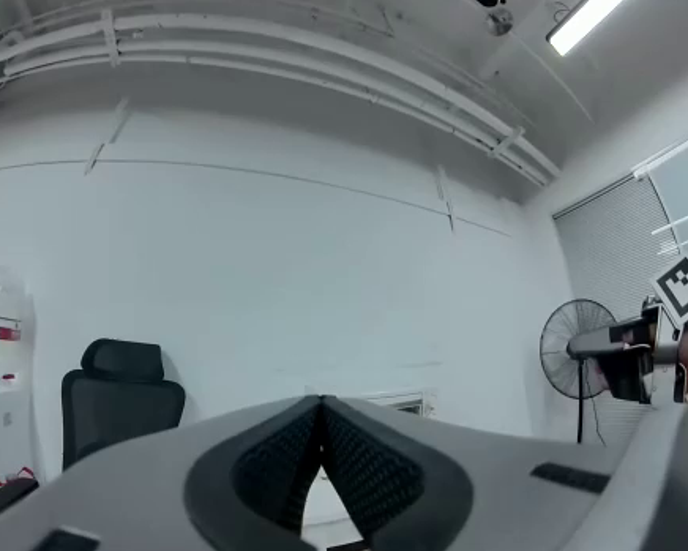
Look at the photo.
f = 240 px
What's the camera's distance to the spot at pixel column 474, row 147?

247.6 centimetres

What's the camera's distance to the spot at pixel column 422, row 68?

182.7 centimetres

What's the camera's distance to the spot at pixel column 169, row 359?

84.2 centimetres

